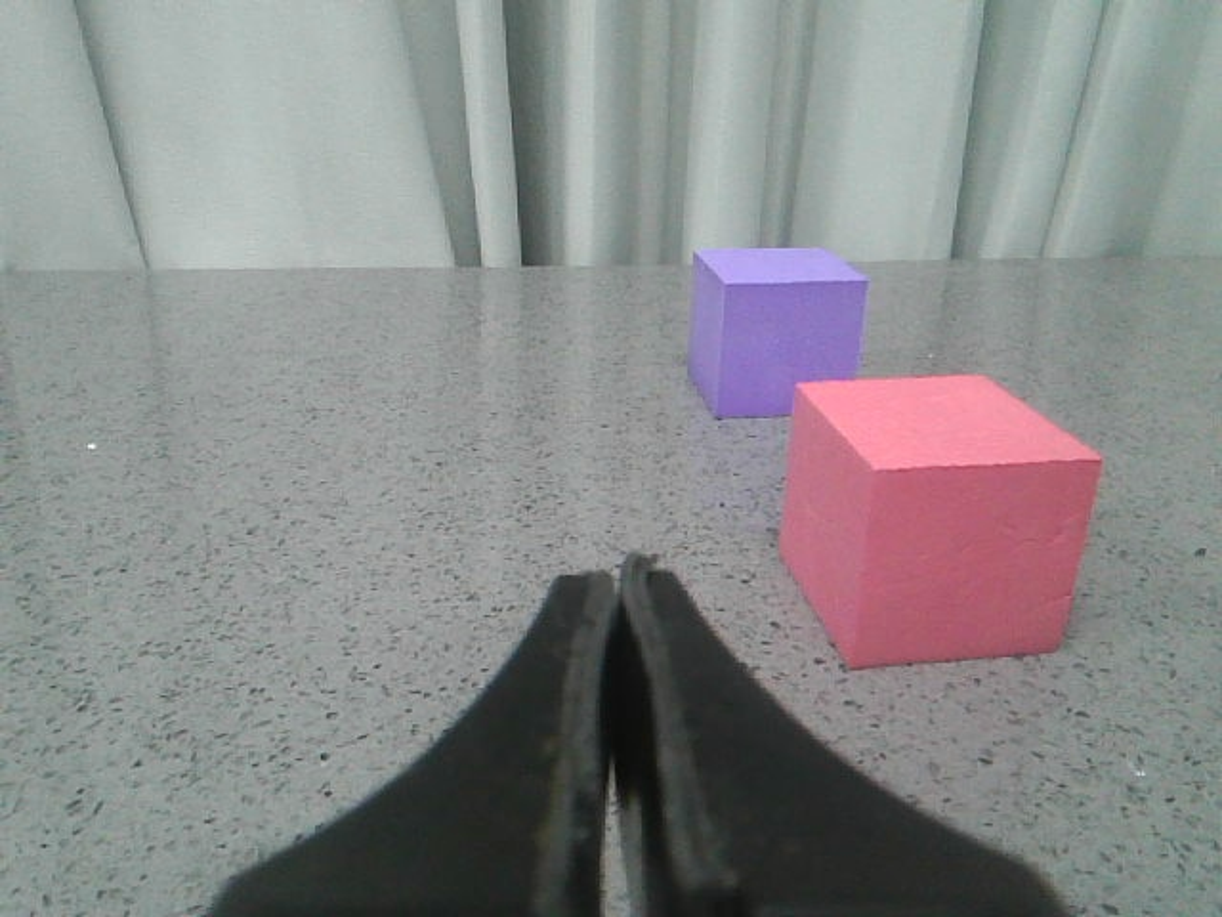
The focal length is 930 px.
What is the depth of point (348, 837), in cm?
6.3
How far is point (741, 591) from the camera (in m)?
0.280
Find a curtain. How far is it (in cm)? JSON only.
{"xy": [573, 115], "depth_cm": 61.7}
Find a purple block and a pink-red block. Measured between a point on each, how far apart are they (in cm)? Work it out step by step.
Purple block: pixel (774, 331), depth ≈ 38.6 cm
Pink-red block: pixel (936, 516), depth ≈ 23.2 cm
Offset across the image ≈ 6.1 cm
Depth offset = 38.6 − 23.2 = 15.4 cm
Straight-line distance = √(offset across the image² + depth offset²) = √(6.1² + 15.4²) = 16.6 cm
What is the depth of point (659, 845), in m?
0.074
